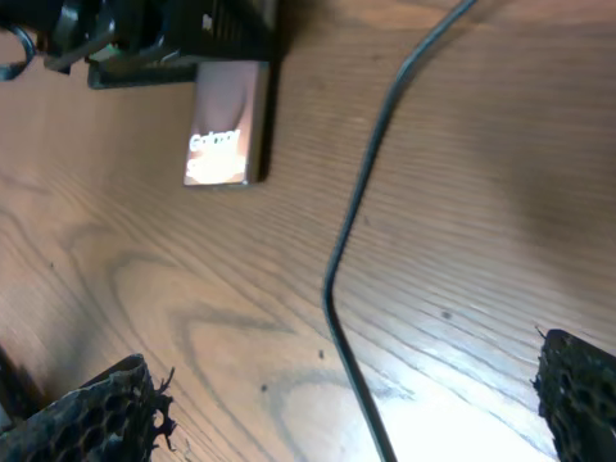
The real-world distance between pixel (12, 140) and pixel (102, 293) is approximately thirty-two centimetres.
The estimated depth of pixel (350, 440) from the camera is twenty-one centimetres.
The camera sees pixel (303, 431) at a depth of twenty-three centimetres.
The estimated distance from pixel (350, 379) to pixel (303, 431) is five centimetres.
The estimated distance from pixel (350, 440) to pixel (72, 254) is thirty-four centimetres.
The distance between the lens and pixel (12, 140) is fifty-six centimetres.
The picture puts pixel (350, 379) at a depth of twenty-two centimetres.
